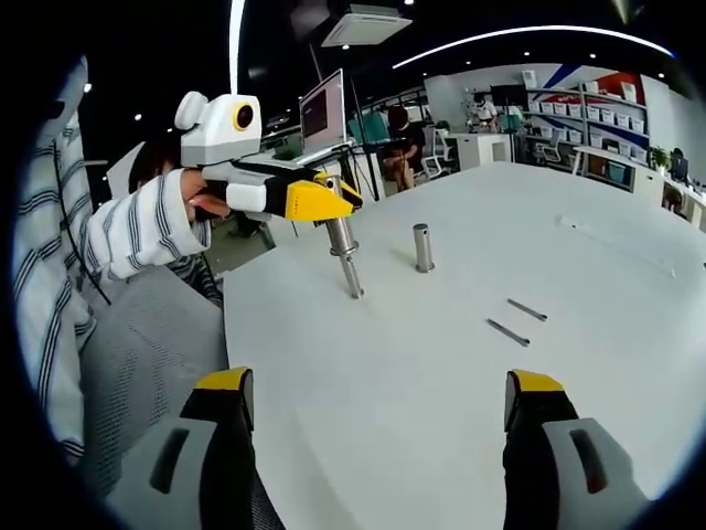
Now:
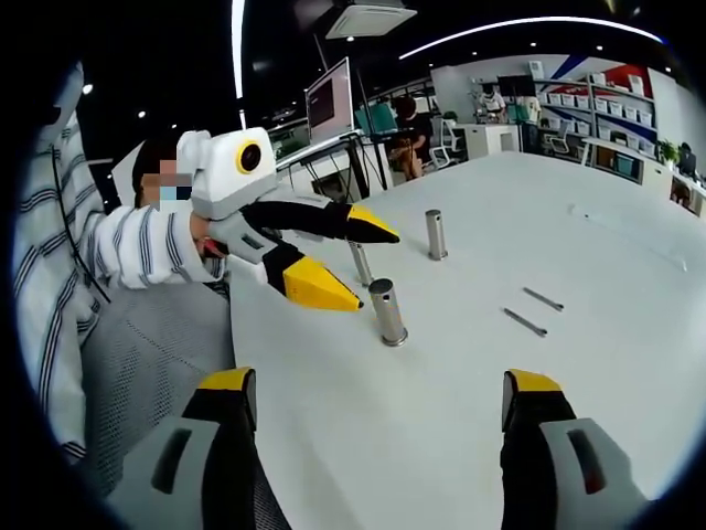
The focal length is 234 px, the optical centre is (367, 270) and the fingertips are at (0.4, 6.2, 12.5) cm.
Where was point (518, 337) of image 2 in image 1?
[502, 347]
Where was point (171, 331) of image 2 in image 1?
[167, 333]
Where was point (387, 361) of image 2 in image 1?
[379, 367]
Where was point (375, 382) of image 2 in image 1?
[368, 387]
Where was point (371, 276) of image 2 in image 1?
[360, 288]
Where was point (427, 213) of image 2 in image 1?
[415, 227]
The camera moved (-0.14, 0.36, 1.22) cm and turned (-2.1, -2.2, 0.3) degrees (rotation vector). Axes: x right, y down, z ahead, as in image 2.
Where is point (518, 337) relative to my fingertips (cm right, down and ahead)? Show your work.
In image 1: (502, 347)
Lens distortion: too large to triangulate
Estimated depth ≈ 17.3 cm
Right of the camera ≈ 13.5 cm
Down from the camera ≈ 6.0 cm
Offset = (right, down, depth) - fingertips = (13.5, 6.0, 17.3) - (0.4, 6.2, 12.5) = (13.1, -0.2, 4.8) cm
Between the fingers? no
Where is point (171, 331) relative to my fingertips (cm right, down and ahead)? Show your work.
In image 1: (167, 333)
Lens distortion: too large to triangulate
Estimated depth ≈ 20.5 cm
Right of the camera ≈ -24.3 cm
Down from the camera ≈ 7.6 cm
Offset = (right, down, depth) - fingertips = (-24.3, 7.6, 20.5) - (0.4, 6.2, 12.5) = (-24.7, 1.4, 8.0) cm
Between the fingers? no
